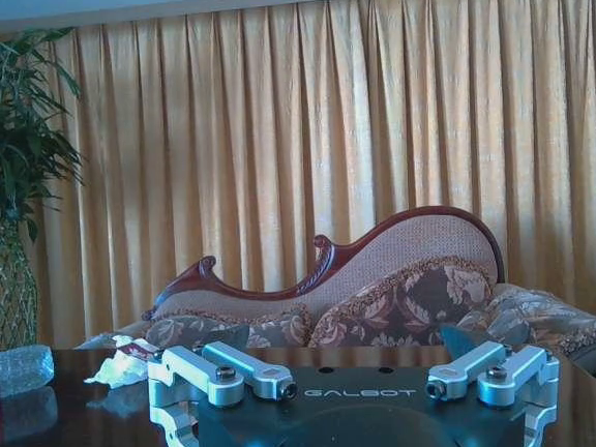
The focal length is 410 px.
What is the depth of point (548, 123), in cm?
230.3
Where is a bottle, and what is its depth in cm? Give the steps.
Pixel: (22, 367)
Endpoints: (19, 348), (30, 390)
Size in the image = sqrt((30 - 19)^2 + (390 - 348)^2) = 43 px
Actual size ≈ 6.1 cm
Depth = focal length * actual size / size in the image = 410 * 6.1 / 43 = 58.2 cm
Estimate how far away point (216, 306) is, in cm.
185.1
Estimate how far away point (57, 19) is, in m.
2.341
